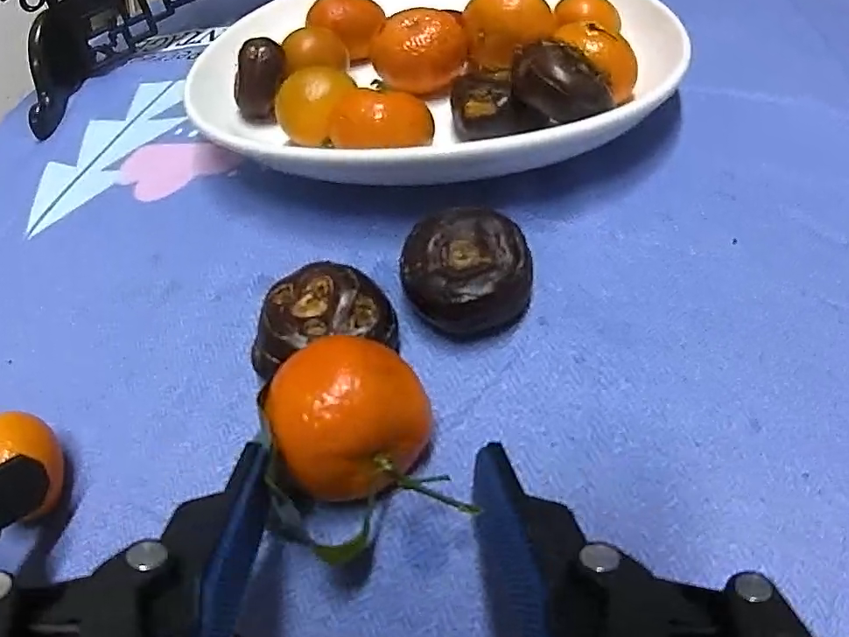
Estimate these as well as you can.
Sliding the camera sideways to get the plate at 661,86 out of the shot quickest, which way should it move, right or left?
left
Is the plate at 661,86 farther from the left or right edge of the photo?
left
